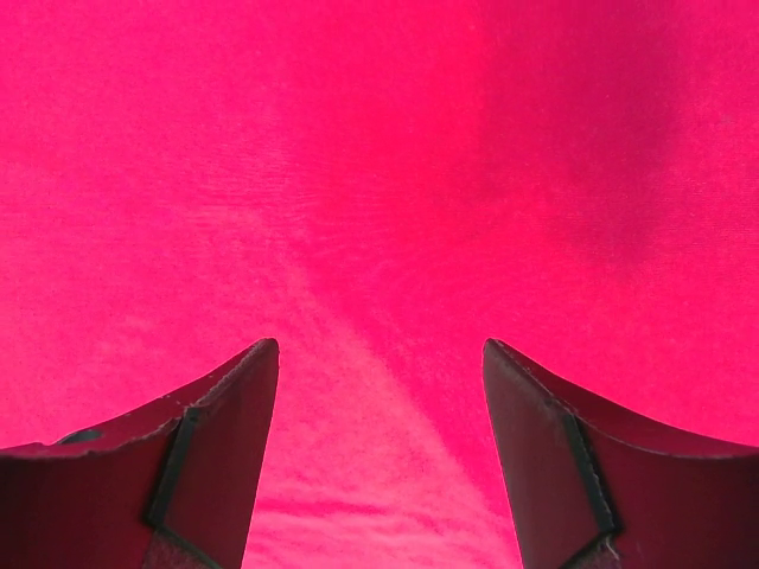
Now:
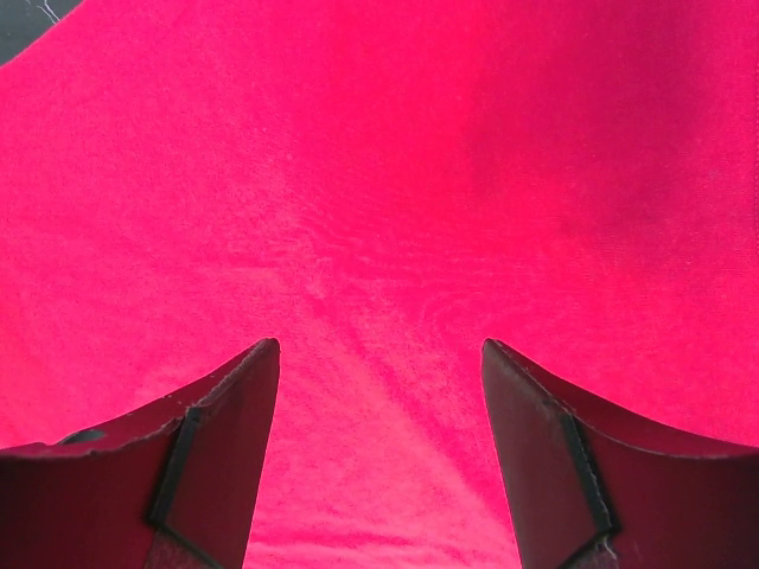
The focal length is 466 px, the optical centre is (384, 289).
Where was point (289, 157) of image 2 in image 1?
[283, 84]
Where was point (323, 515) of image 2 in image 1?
[291, 481]
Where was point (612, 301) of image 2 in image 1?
[612, 254]
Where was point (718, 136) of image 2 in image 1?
[736, 80]
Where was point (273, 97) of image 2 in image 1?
[269, 16]
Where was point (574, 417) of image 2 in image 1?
on the gripper
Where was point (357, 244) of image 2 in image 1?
[350, 185]
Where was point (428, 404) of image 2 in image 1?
[412, 362]
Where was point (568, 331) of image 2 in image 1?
[565, 285]
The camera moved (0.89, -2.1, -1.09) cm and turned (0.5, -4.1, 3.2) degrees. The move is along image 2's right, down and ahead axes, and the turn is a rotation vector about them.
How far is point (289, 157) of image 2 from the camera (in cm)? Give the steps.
Match in image 1: (283, 84)
Lens distortion: small
Without the rotation = (283, 84) rotated by (-0.5, 4.1, -3.2) degrees = (307, 97)
Shift in y = 97 - 157 = -60 px
Pixels from centre = 97 - 289 = -192 px
Depth = (focal length × move down - pixels from centre × move ahead) / shift = (466 × (-2.1) - (-192) × (-1.09)) / (-60) = (-978.6 - 209.28) / (-60) = -1187.88 / (-60) = 19.8 cm
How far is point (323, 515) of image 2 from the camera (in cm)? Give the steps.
Match in image 1: (291, 481)
Lens distortion: small
Without the rotation = (291, 481) rotated by (-0.5, 4.1, -3.2) degrees = (336, 488)
Shift in y = 488 - 515 = -27 px
Pixels from centre = 488 - 289 = 199 px
Depth = (focal length × move down - pixels from centre × move ahead) / shift = (466 × (-2.1) - 199 × (-1.09)) / (-27) = (-978.6 - (-216.91)) / (-27) = -761.69 / (-27) = 28.2 cm
